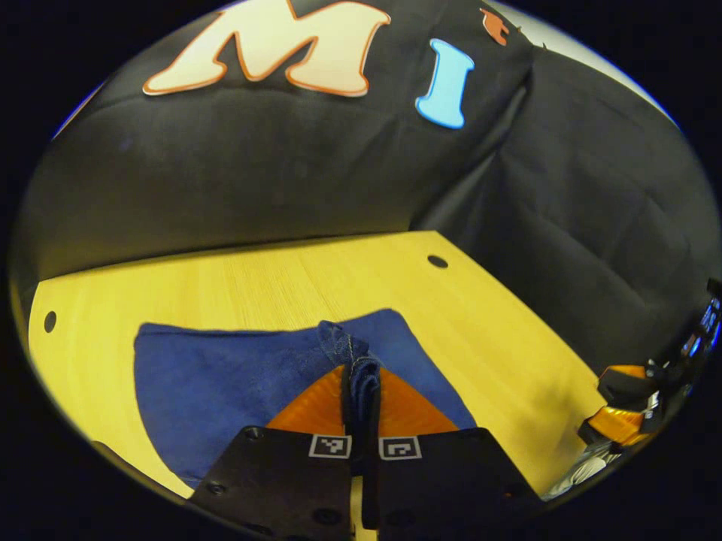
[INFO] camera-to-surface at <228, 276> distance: 34.0 cm
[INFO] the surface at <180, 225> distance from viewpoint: 29.7 cm
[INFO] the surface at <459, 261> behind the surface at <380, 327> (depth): 26.9 cm
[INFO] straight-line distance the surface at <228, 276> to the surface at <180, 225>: 12.7 cm
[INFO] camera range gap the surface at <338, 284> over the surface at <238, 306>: 9.3 cm
